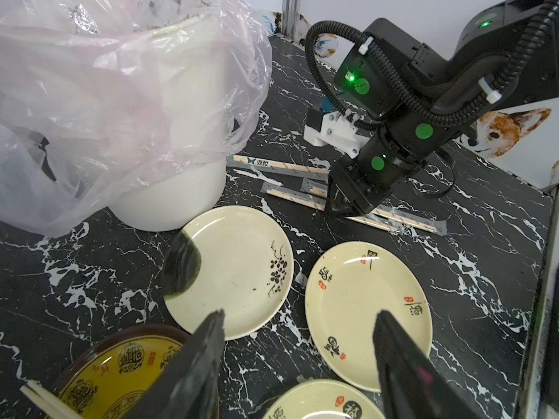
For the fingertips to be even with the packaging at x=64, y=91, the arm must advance 10.8 cm.
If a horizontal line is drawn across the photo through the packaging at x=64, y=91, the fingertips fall below it.
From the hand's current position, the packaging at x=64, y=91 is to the left.
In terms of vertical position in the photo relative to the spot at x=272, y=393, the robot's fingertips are further up.
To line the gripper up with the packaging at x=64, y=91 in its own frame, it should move 14.7 cm left and 5.6 cm up.
